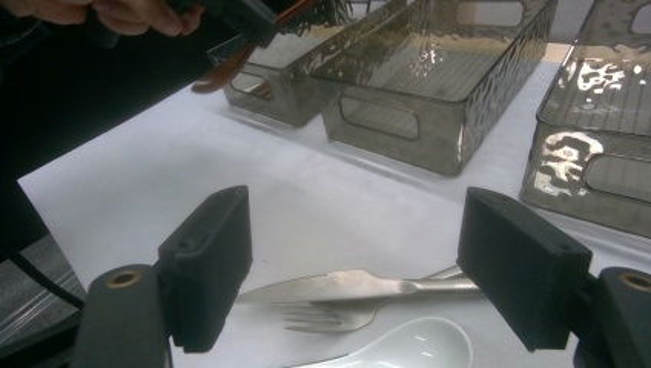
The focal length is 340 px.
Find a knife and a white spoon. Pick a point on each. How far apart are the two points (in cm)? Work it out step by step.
Knife: at (340, 285), depth ≈ 22.2 cm
White spoon: at (427, 342), depth ≈ 18.8 cm
Difference across the image ≈ 5.3 cm
Depth difference = 22.2 - 18.8 = 3.4 cm
Distance = √(difference across the image² + depth difference²) = √(5.3² + 3.4²) = 6.3 cm
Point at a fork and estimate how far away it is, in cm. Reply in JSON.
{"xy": [333, 318], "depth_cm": 21.9}
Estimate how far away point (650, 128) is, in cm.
28.7
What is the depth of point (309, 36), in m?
0.56
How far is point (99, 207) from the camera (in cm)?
36.6
